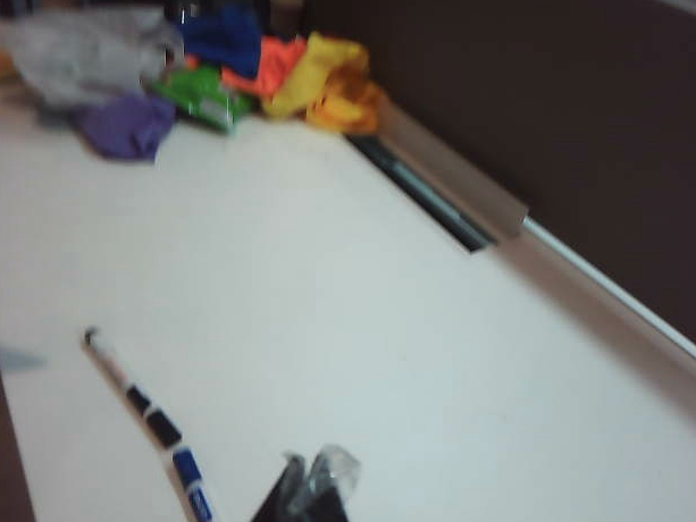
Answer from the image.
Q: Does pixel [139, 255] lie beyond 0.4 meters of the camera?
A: yes
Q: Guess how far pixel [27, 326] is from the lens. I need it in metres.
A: 0.507 meters
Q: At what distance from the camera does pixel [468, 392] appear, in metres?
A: 0.543 meters
